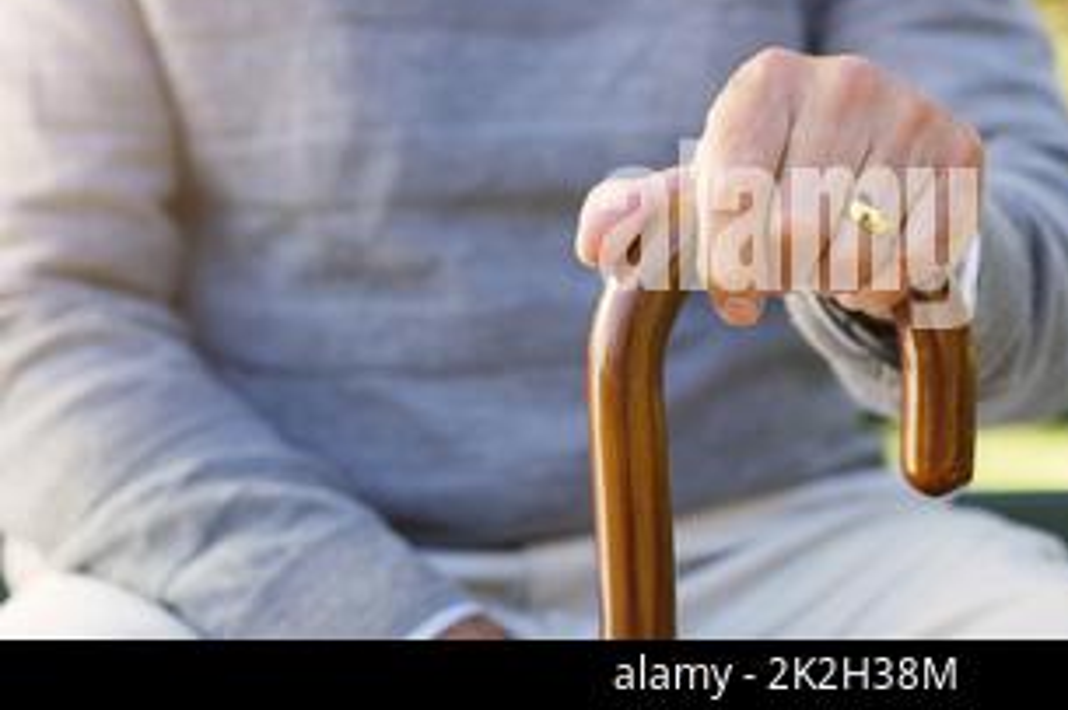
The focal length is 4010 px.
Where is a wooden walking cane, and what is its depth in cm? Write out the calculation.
Location: (649, 449)
Endpoints: (593, 477), (971, 379)
Span in pixels = √((971 - 593)² + (477 - 379)²) = 390 px
Real span ≈ 12.5 cm
Depth = focal length × real span / span in pixels = 4010 × 12.5 / 390 = 128.5 cm
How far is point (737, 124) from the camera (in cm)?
129.6
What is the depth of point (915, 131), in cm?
137.0
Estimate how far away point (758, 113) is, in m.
1.307
